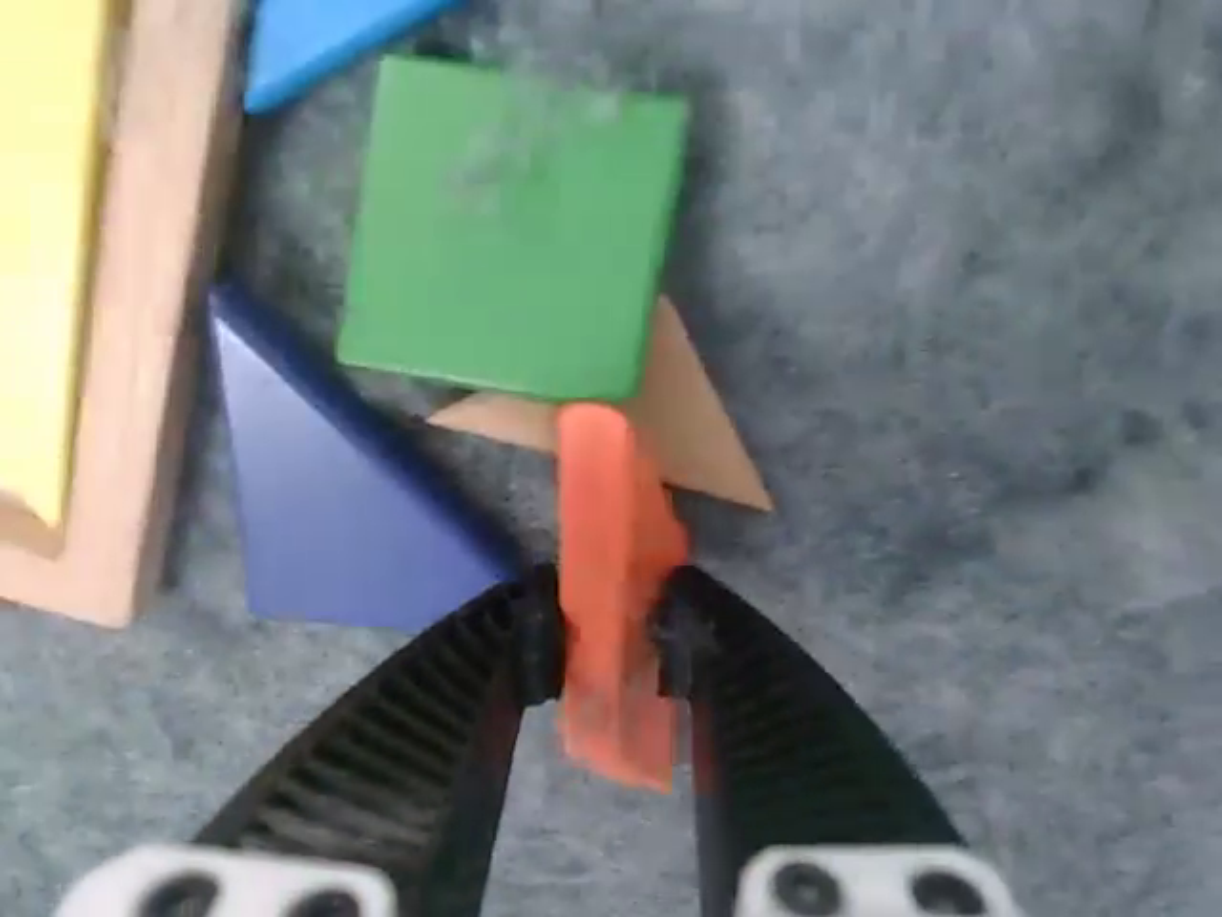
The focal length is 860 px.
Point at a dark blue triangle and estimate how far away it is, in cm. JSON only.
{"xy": [335, 497], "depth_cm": 11.3}
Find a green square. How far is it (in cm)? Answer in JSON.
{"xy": [512, 230], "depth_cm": 9.9}
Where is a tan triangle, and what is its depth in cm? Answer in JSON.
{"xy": [705, 457], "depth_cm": 11.5}
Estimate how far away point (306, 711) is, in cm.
14.1
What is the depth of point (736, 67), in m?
0.101
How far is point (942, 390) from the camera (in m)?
0.116
